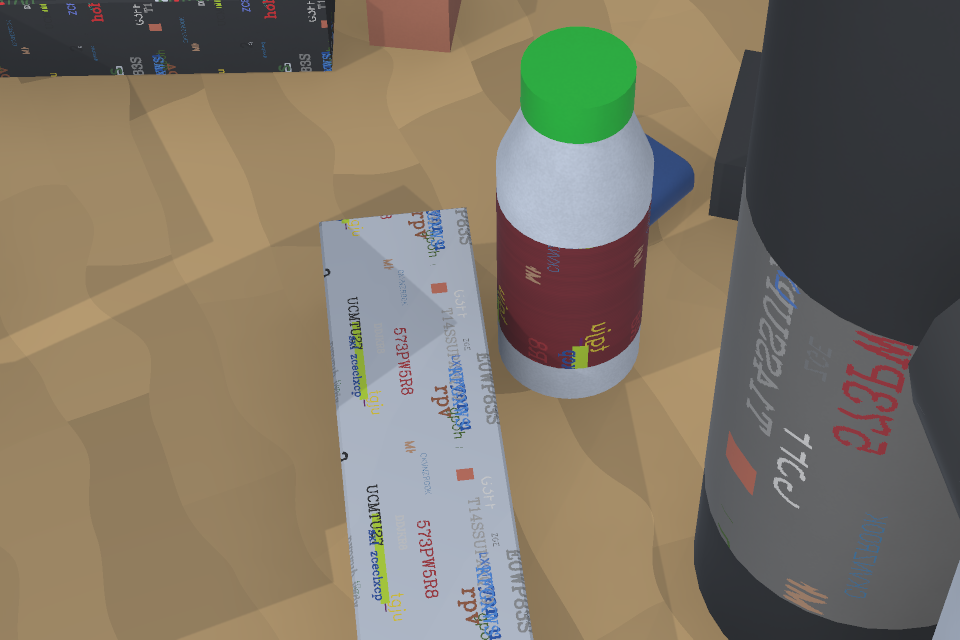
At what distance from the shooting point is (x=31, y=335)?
0.602 meters

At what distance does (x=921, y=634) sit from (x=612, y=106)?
155 mm

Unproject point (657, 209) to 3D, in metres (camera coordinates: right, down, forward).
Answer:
(0.056, -0.035, 0.617)

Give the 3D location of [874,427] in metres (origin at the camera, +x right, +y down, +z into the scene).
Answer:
(0.086, 0.023, 0.426)

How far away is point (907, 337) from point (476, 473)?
156mm

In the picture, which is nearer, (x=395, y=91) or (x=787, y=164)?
(x=787, y=164)

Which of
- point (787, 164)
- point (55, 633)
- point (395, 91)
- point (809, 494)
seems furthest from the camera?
point (395, 91)

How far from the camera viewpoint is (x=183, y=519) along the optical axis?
0.560m

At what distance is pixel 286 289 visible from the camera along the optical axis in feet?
2.006

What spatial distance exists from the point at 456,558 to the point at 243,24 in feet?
0.745

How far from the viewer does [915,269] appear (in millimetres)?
384

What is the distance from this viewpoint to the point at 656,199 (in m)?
0.615

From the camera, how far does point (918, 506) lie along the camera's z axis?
0.446 m

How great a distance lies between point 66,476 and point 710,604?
189mm

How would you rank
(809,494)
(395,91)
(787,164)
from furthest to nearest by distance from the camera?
(395,91) → (809,494) → (787,164)

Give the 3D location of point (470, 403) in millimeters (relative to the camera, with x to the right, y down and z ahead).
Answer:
(-3, 23, 538)

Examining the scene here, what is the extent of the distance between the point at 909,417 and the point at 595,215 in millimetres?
127

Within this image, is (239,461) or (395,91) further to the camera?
(395,91)

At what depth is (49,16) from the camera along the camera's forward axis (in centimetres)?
64.7

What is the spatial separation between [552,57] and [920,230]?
0.513ft

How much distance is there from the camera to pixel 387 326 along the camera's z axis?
21.82 inches

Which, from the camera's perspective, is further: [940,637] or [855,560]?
[855,560]

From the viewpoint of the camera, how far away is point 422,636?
1.619ft
